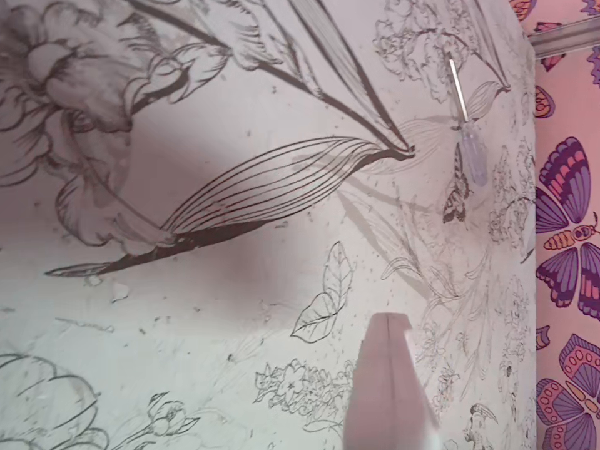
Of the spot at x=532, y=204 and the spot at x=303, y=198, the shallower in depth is the spot at x=303, y=198.
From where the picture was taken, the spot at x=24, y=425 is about 6 inches away.
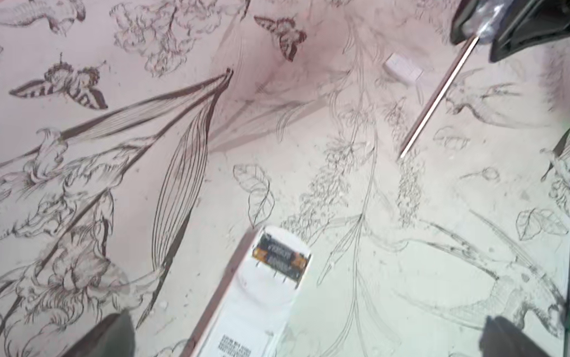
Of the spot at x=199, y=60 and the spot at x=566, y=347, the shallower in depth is the spot at x=566, y=347.
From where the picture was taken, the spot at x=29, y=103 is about 16 inches away.
